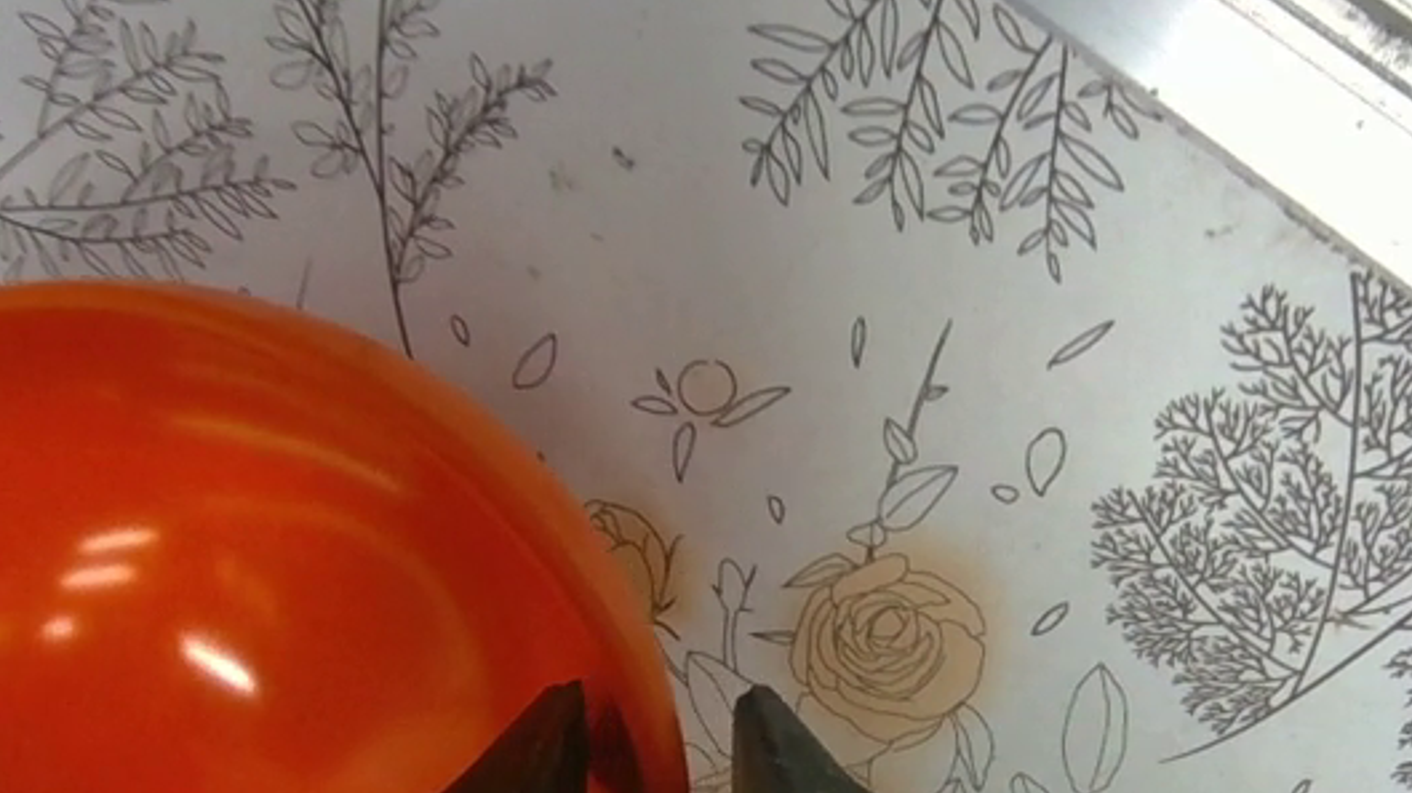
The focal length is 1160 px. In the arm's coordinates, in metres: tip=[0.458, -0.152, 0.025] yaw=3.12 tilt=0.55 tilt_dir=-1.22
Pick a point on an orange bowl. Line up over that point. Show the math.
Orange bowl: at (161, 580)
Where the gripper would land: (658, 707)
Gap right in the picture: about -0.065 m
Gap up in the picture: about 0.015 m
Picture right, in the arm's axes = (cos(yaw), sin(yaw)) = (cos(3.12), sin(3.12)) = (-1.000, 0.022)
Picture up, in the arm's axes = (-sin(yaw), cos(yaw)) = (-0.022, -1.000)
Move = gap right * picture right + gap up * picture up = -0.065 * (-1.000, 0.022) + 0.015 * (-0.022, -1.000) = (0.065, -0.016) m
Goal = tip + move = (0.458, -0.152) + (0.065, -0.016) = (0.523, -0.168) m
Length of the move = sqrt(0.065^2 + (-0.016)^2) = 0.067 m
Lined up already (within 0.02 m)? 0.067 >= 0.02, so no
